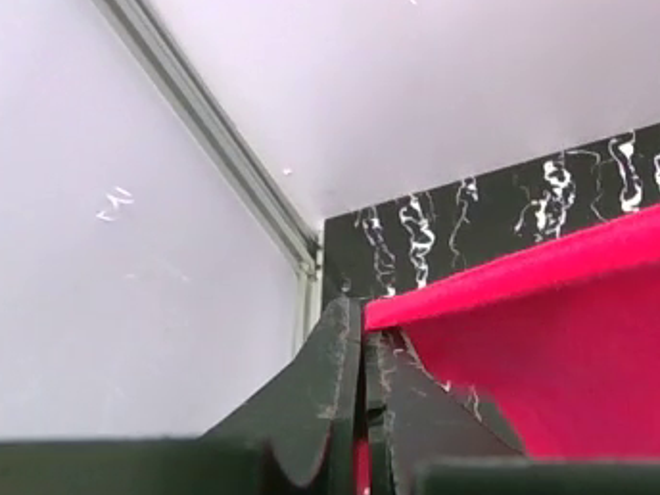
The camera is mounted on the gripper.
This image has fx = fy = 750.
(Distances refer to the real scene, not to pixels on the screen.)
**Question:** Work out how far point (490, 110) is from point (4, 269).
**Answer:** That's roughly 48.7 centimetres.

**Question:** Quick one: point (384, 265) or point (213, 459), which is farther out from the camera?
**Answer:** Point (384, 265) is deeper.

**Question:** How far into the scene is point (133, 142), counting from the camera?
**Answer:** 63.6 centimetres, roughly.

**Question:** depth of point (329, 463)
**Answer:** Around 7.5 centimetres.

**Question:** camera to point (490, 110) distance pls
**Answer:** It's roughly 75.7 centimetres from the lens.

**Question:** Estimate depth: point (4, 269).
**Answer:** It's roughly 47.3 centimetres from the lens.

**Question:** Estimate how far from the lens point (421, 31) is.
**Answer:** It's roughly 68.6 centimetres from the lens.

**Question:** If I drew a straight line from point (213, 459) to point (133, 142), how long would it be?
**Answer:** That's roughly 62.9 centimetres.

